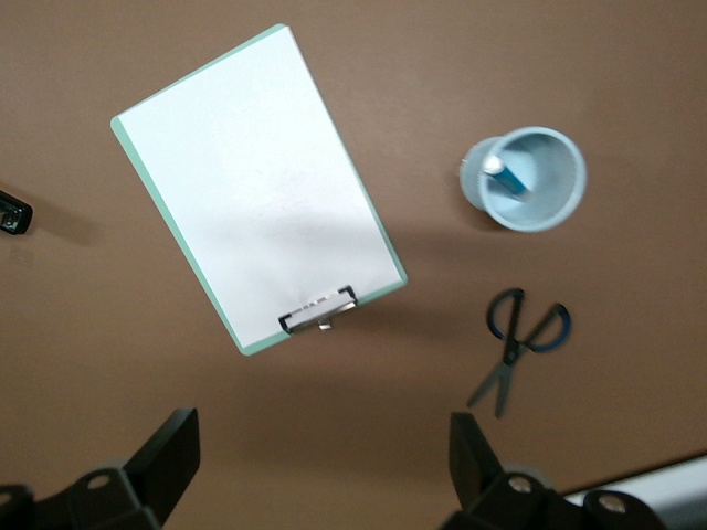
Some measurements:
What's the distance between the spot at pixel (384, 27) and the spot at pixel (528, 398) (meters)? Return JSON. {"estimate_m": 0.454}
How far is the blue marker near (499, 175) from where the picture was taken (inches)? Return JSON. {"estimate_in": 15.2}
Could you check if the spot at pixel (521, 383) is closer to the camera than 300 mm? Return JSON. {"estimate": false}
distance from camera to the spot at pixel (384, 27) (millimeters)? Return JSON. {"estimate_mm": 437}
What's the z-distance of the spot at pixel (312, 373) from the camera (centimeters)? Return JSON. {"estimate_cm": 52.6}
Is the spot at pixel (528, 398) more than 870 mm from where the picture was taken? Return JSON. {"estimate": false}
